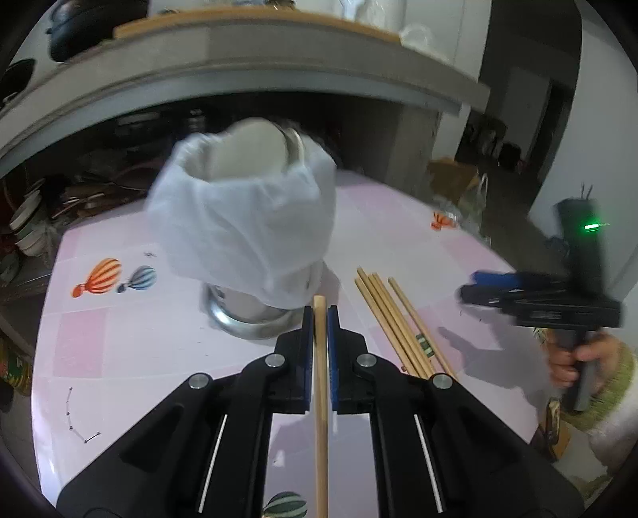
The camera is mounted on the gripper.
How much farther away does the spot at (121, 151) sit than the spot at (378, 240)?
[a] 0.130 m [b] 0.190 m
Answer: a
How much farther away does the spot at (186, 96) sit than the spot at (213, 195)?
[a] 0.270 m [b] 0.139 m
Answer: b
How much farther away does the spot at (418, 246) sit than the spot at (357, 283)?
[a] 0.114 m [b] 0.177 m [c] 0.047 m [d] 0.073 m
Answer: d
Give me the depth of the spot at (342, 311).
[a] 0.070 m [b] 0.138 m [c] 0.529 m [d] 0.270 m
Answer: d
